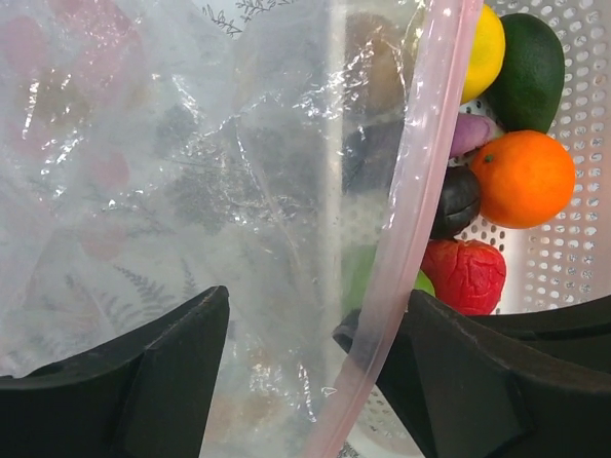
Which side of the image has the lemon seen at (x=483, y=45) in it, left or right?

right

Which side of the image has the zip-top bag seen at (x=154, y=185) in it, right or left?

left

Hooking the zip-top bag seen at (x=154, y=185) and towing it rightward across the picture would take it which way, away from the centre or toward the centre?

toward the centre

